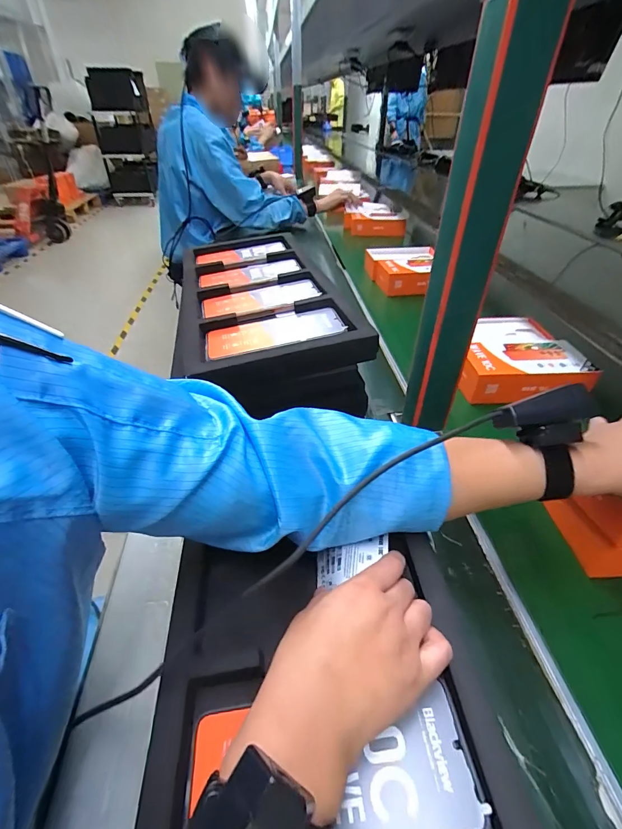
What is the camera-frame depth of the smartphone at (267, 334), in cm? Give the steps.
Opposite edges: (205, 346), (340, 318)
True size parallel to the image plane ~ 17.8 cm
Size in pixels = sqrt((340 - 205)**2 + (346 - 318)**2) = 138 px
Focal length ~ 380 px
Distance from the camera = focal length * true size / size in pixels = 380 * 17.8 / 138 = 49.0 cm
